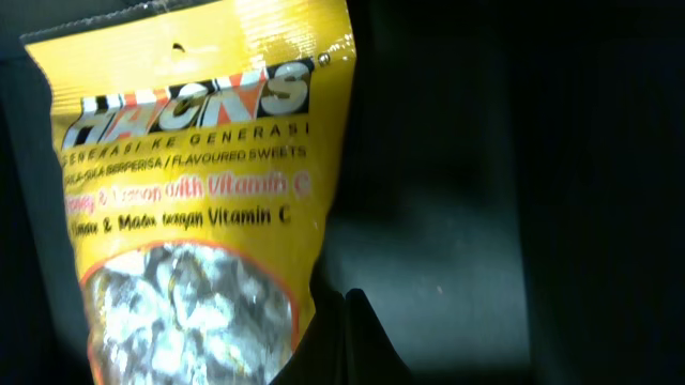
**Question:** How far would I have to move to get from the spot at pixel (240, 184) to the spot at pixel (59, 76) in a straight line? Give it in cm. Answer in a sentence.
**Answer:** It's about 8 centimeters.

**Question:** From where the camera sits, does the spot at pixel (240, 184) lie nearer than the spot at pixel (434, 241)? Reply YES or NO.
**Answer:** YES

**Question:** Looking at this photo, what's the depth of the spot at pixel (59, 76)? Give it in cm. Answer in a sentence.
**Answer:** The spot at pixel (59, 76) sits about 12 centimeters away.

**Question:** Find the depth of the spot at pixel (310, 160). Give it in cm. Tell me briefly.
**Answer:** 10 centimeters, roughly.

**Question:** Give me the direct distance from the spot at pixel (594, 267) to the spot at pixel (155, 47). Give it in cm. Answer in a sentence.
**Answer:** They're about 17 centimeters apart.

**Question:** what is distance of the spot at pixel (472, 99) to the camera
Give it in cm. Tell me briefly.
**Answer:** 12 centimeters, roughly.

**Question:** does the spot at pixel (594, 267) exceed 6 centimeters in distance from the camera
Reply YES or NO.
**Answer:** YES

